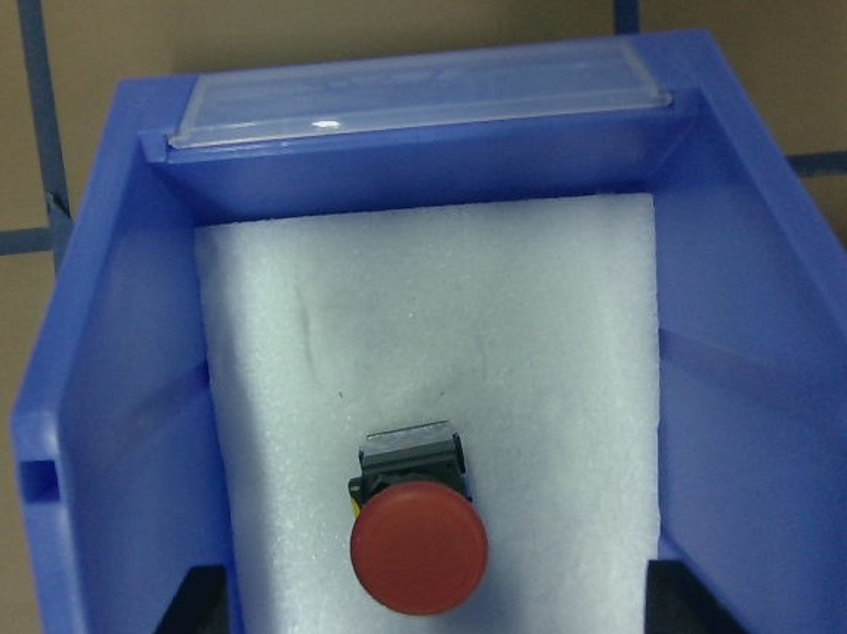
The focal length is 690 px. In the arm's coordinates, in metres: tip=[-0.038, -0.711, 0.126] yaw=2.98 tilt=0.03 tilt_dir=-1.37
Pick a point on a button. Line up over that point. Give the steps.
Button: at (419, 546)
Spot straight below the gripper: (425, 537)
Error right in the picture ≈ -0.002 m
Error up in the picture ≈ -0.002 m
Picture right, in the arm's axes = (cos(yaw), sin(yaw)) = (cos(2.98), sin(2.98)) = (-0.987, 0.161)
Picture up, in the arm's axes = (-sin(yaw), cos(yaw)) = (-0.161, -0.987)
Move = error right * picture right + error up * picture up = -0.002 * (-0.987, 0.161) + (-0.002) * (-0.161, -0.987) = (0.002, 0.002) m
New position = tip + move = (-0.038, -0.711) + (0.002, 0.002) = (-0.036, -0.709) m
Distance to move = sqrt(0.002^2 + 0.002^2) = 0.003 m
Lined up before the move (within 0.02 m)? 0.003 < 0.02, so yes
